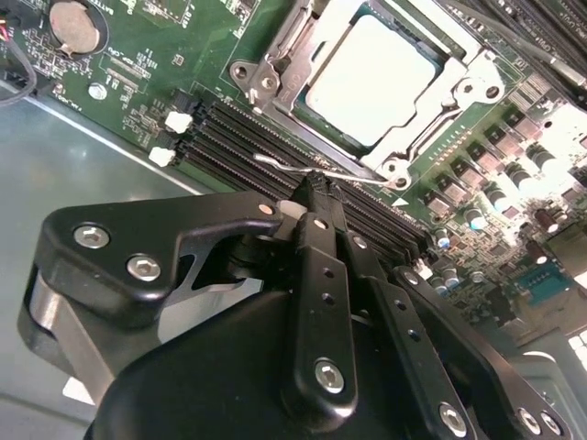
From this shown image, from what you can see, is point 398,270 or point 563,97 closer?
point 398,270

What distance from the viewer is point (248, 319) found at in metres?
0.076

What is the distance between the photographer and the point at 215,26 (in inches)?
5.88

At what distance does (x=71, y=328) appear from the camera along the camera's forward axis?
0.223ft

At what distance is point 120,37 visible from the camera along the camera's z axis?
0.507 ft

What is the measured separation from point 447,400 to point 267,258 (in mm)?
61

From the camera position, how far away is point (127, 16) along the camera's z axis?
14.9cm

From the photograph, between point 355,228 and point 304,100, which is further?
point 355,228

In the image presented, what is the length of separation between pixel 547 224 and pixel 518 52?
0.287 ft

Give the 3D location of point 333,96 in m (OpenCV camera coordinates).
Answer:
(0.018, -0.052, 0.154)

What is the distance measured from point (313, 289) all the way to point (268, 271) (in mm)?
32

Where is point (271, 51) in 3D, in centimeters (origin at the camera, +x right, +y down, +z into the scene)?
(-0.8, -6.8, 14.9)

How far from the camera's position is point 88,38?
15.0 centimetres

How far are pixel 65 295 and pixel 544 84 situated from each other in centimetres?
18.6

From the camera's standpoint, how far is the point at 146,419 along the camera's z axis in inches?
1.98

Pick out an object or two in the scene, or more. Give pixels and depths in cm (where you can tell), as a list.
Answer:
- thin wire locking lever (275, 165)
- silver cpu cover (431, 110): 15.6 cm
- green motherboard (156, 55): 15.8 cm

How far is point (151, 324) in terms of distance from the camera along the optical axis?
0.233 feet

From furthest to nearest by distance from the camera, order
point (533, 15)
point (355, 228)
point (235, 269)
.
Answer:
1. point (355, 228)
2. point (533, 15)
3. point (235, 269)
